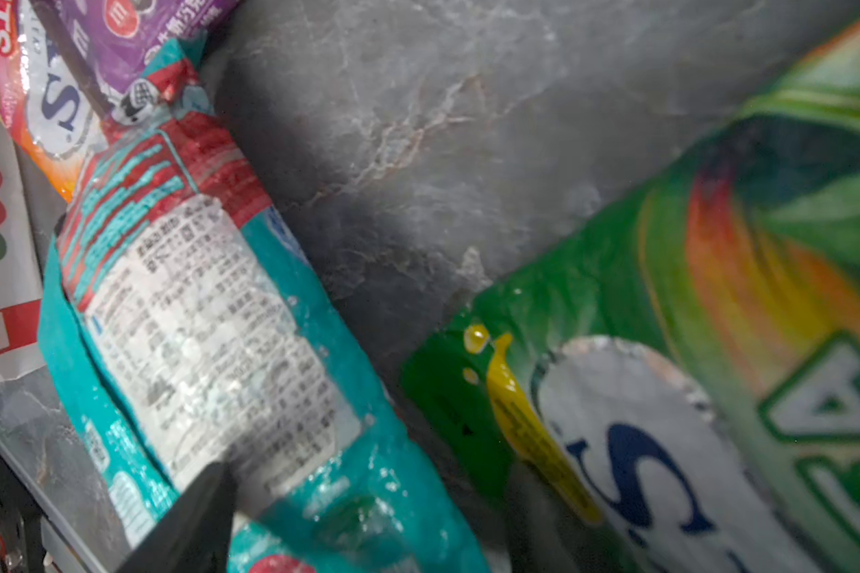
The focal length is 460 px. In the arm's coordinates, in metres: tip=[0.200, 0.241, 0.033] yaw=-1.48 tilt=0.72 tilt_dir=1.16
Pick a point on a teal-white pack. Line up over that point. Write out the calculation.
Teal-white pack: pixel (207, 360)
Spot straight below the gripper: (363, 487)
Offset right in the image ≈ -0.028 m
Offset up in the image ≈ 0.025 m
Image right, in the arm's axes = (cos(yaw), sin(yaw)) = (cos(-1.48), sin(-1.48)) = (0.091, -0.996)
Image up, in the arm's axes = (-sin(yaw), cos(yaw)) = (0.996, 0.091)
Move = offset right × image right + offset up × image up = -0.028 × (0.091, -0.996) + 0.025 × (0.996, 0.091) = (0.022, 0.030) m
New position = tip + move = (0.200, 0.241) + (0.022, 0.030) = (0.222, 0.271) m
Distance to move = √(0.022² + 0.030²) = 0.037 m
Lined up to begin with (within 0.02 m)? 0.037 ≥ 0.02, so no
